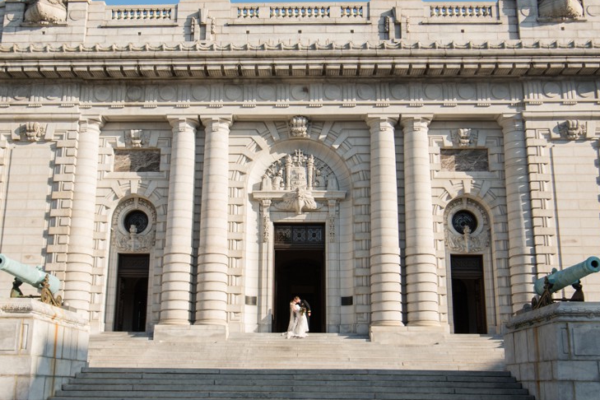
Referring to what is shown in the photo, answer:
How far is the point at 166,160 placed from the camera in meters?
32.8

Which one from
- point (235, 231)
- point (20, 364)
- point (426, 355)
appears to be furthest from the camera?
point (235, 231)

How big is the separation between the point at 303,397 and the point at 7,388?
814cm

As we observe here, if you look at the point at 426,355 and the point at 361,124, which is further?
the point at 361,124

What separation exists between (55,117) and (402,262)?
1694cm

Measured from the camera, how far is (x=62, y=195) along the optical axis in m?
31.4

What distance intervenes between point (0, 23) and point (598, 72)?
92.3ft

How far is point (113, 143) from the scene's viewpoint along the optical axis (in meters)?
33.0

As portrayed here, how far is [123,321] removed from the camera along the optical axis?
114ft

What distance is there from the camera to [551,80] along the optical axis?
32210 millimetres

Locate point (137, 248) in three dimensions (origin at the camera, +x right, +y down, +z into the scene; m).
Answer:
(-7.32, 2.21, 32.08)

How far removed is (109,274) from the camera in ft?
104

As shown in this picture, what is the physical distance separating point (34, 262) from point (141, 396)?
41.3 feet

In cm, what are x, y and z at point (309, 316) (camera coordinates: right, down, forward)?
(49, 579, 3529)

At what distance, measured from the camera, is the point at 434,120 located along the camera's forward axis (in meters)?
32.6

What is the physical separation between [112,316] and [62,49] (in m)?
12.1

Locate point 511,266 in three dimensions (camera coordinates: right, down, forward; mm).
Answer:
(9153, 2869, 30799)

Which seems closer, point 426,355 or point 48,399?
point 48,399

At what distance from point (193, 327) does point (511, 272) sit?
13.8 metres

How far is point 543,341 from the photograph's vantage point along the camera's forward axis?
64.6 feet

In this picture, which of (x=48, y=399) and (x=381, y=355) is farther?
(x=381, y=355)

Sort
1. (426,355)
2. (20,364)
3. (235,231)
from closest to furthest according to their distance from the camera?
(20,364)
(426,355)
(235,231)

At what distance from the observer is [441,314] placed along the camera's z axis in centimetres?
3079
